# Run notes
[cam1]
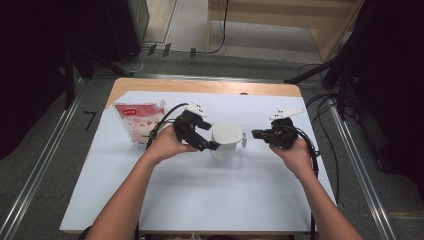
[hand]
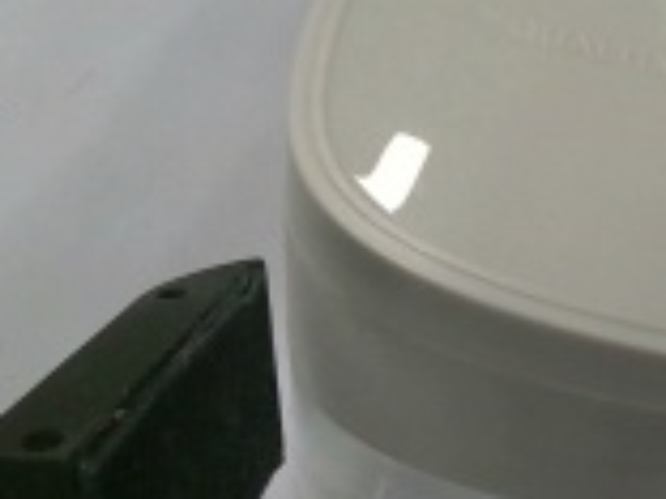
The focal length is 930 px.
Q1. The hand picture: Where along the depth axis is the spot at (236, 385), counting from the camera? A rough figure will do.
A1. 94 mm

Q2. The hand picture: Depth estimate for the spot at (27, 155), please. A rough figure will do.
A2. 236 mm

